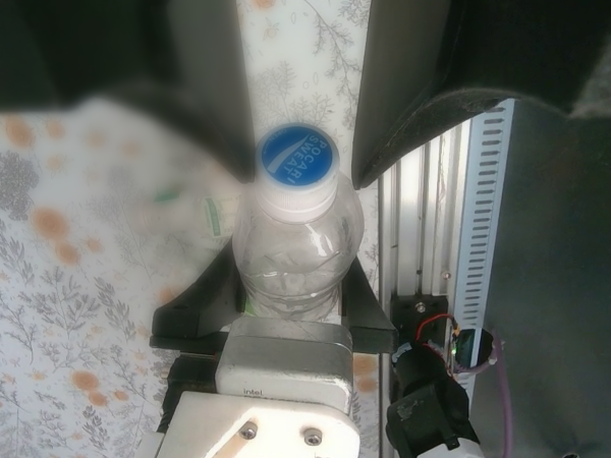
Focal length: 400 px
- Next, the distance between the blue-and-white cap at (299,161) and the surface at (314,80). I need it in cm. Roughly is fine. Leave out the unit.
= 28
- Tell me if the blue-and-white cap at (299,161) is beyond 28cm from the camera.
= no
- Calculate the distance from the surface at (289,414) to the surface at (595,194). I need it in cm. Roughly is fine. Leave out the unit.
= 46
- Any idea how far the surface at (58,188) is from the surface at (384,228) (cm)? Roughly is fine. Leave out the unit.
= 37
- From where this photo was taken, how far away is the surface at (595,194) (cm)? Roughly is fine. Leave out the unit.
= 44
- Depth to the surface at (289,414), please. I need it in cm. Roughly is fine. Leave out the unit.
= 12
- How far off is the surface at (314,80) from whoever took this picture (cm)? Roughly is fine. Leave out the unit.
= 38
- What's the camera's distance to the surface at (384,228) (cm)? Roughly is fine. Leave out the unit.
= 46
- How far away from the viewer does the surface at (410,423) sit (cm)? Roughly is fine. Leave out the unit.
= 43
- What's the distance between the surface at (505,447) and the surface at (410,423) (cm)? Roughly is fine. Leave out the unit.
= 9
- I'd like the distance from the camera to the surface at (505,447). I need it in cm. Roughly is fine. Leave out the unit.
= 39
